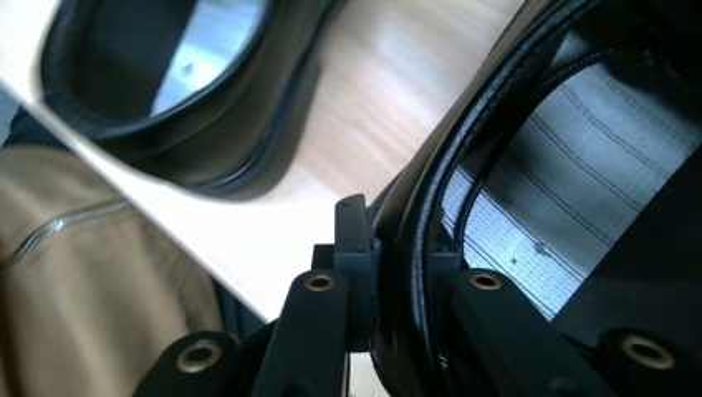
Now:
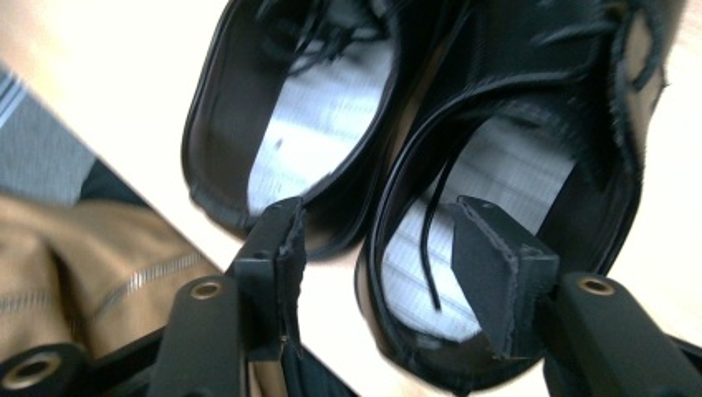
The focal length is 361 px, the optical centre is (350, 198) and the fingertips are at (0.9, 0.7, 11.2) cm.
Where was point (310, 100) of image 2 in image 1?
[227, 25]
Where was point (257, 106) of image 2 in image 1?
[161, 25]
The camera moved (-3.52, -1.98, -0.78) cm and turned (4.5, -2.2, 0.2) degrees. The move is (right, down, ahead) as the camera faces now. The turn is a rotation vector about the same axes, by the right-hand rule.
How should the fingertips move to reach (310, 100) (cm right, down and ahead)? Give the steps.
Match in image 1: (227, 25)
Lens distortion: small
Without the rotation = (227, 25) rotated by (-4.5, 2.2, -0.2) degrees = (246, 61)
Disparity in x = 246 - 310 = -64 px
Pixels from centre = 246 - 350 = -104 px
Depth = (focal length × move right - pixels from centre × move ahead) / disparity = (361 × (-3.52) - (-104) × (-0.78)) / (-64) = (-1270.72 - 81.12) / (-64) = -1351.84 / (-64) = 21.1 cm
Right of the camera = (x - centre x) × depth / focal length = (310 - 350) × 21.1 / 361 = -2.3 cm
Down from the camera = (y - centre y) × depth / focal length = (100 - 198) × 21.1 / 361 = -5.7 cm
From the fingertips = (right, down, depth) - fingertips = (-2.3, -5.7, 21.1) - (0.9, 0.7, 11.2) = (-3.2, -6.4, 9.9) cm
Between the fingers? no
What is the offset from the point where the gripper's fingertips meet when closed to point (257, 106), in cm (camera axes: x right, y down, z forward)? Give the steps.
Match in image 1: (161, 25)
Lens distortion: small
Without the rotation = (161, 25) rotated by (-4.5, 2.2, -0.2) degrees = (184, 62)
Disparity in x = 184 - 257 = -73 px
Pixels from centre = 184 - 350 = -166 px
Depth = (focal length × move right - pixels from centre × move ahead) / disparity = (361 × (-3.52) - (-166) × (-0.78)) / (-73) = (-1270.72 - 129.48) / (-73) = -1400.2 / (-73) = 19.2 cm
Right of the camera = (x - centre x) × depth / focal length = (257 - 350) × 19.2 / 361 = -4.9 cm
Down from the camera = (y - centre y) × depth / focal length = (106 - 198) × 19.2 / 361 = -4.9 cm
From the fingertips = (right, down, depth) - fingertips = (-4.9, -4.9, 19.2) - (0.9, 0.7, 11.2) = (-5.8, -5.6, 8.0) cm
Between the fingers? no
